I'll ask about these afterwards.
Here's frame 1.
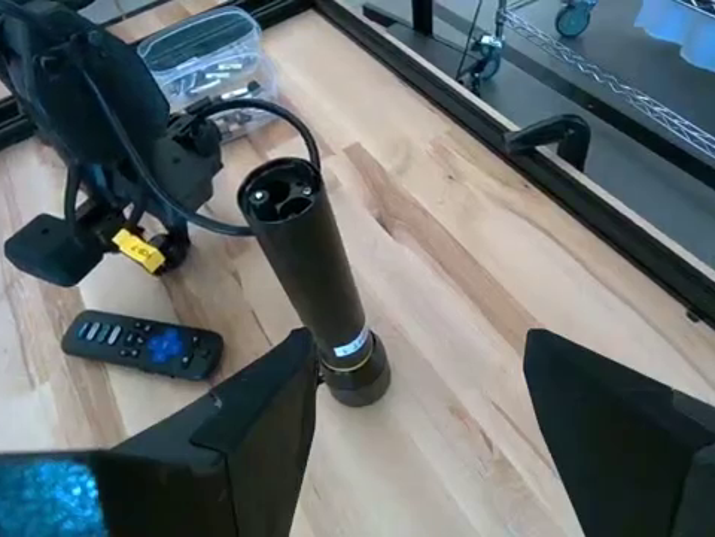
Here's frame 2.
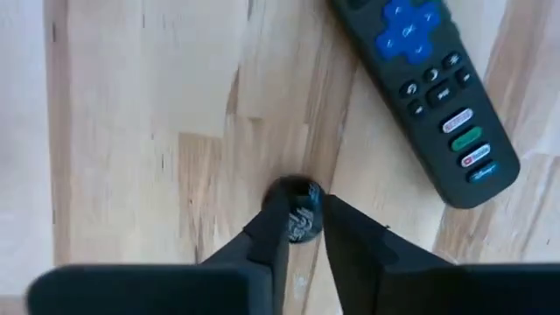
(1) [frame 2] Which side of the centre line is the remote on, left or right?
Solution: Right
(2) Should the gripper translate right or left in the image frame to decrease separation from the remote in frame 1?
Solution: Left
